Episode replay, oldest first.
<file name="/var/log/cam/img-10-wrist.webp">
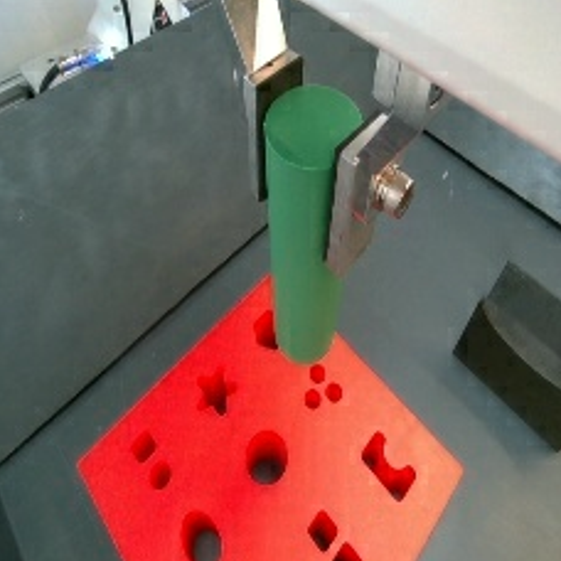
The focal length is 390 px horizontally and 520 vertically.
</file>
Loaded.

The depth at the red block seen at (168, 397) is 34.4 cm.
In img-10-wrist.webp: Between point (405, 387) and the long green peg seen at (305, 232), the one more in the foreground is the long green peg seen at (305, 232).
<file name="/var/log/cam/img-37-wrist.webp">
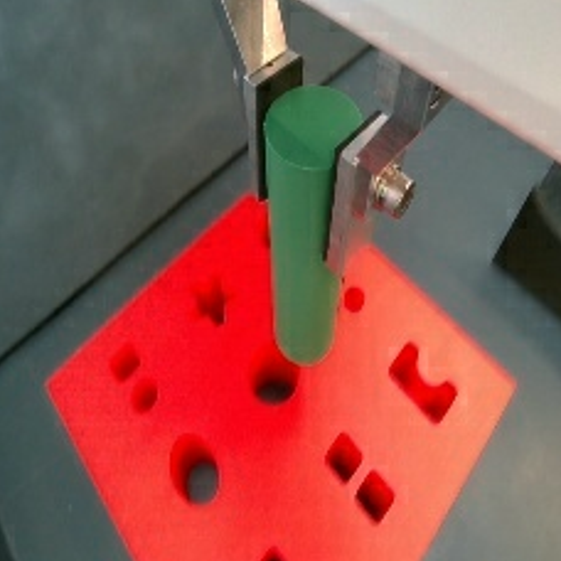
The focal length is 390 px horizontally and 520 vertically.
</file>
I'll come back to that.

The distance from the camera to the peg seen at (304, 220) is 13.1 cm.
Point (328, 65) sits 46.9 cm from the camera.
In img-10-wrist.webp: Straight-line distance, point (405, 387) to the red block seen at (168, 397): 23.9 cm.
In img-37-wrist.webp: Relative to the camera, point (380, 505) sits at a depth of 24.4 cm.
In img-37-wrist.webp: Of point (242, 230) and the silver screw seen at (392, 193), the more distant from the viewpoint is point (242, 230).
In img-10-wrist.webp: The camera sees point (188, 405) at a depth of 34.1 cm.
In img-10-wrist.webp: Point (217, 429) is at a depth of 33.1 cm.
